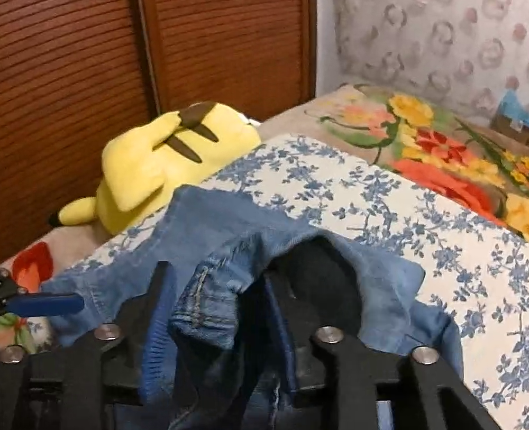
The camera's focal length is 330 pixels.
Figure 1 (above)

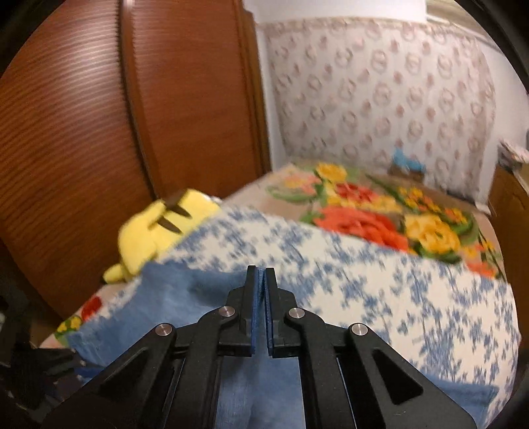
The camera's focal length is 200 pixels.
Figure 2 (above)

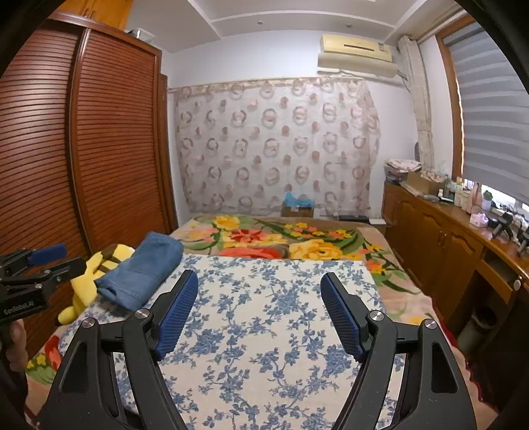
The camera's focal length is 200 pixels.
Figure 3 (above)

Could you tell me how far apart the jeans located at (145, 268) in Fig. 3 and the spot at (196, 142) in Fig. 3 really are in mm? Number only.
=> 2038
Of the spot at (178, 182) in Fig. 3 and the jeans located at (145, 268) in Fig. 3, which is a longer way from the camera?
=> spot at (178, 182) in Fig. 3
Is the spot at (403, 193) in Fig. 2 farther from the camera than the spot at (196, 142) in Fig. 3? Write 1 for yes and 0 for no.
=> 0
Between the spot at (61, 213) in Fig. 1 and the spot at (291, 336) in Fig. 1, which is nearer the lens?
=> spot at (291, 336) in Fig. 1
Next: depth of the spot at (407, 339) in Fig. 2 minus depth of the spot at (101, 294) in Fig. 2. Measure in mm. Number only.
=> -363
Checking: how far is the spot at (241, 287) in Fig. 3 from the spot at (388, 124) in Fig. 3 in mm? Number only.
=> 2316
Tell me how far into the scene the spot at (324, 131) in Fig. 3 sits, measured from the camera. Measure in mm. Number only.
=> 1924
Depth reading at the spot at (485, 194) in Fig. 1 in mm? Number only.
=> 843
